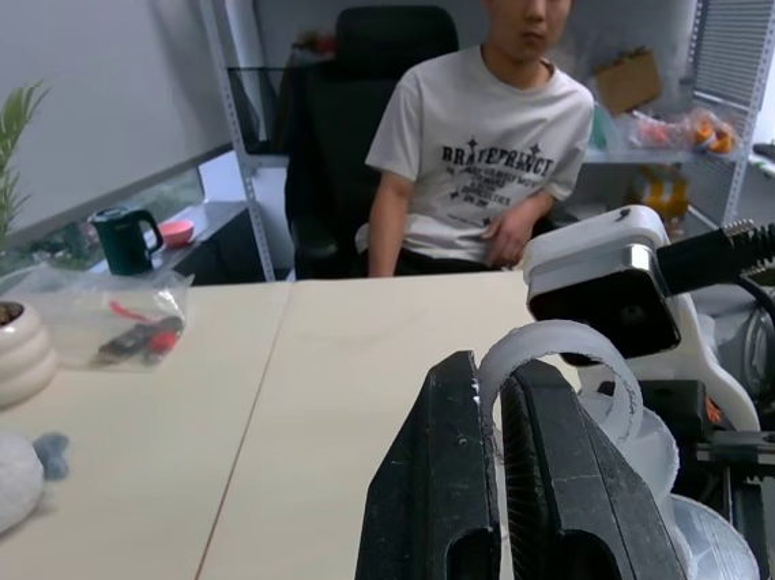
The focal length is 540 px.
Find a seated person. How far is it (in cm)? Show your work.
Position in the image: (480, 151)
Endpoints: (373, 138), (587, 138)
Size in the image = 587 − 373 = 214 px
Actual size ≈ 45.7 cm
Depth = focal length × actual size / size in the image = 540 × 45.7 / 214 = 115.3 cm
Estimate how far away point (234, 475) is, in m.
0.409
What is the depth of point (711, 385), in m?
0.188
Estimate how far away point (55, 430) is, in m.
0.451
